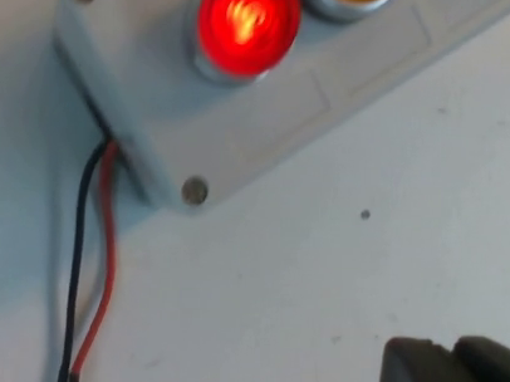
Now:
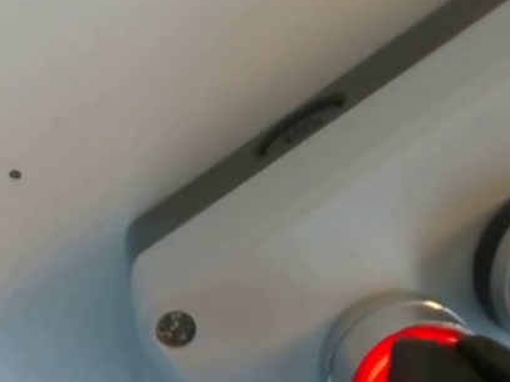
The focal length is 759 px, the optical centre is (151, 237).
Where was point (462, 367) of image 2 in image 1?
on the gripper
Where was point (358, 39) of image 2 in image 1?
out of view
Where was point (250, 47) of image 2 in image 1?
out of view
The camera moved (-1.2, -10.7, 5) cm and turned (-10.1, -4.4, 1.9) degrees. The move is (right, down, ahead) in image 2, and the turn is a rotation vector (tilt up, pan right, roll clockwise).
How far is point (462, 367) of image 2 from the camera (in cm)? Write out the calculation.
In image 1: it moves with the camera, so can't triangulate
Depth by eye ~ 10.5 cm
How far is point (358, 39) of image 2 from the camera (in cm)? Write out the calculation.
In image 1: out of view, so can't triangulate
Depth by eye ~ 18.9 cm
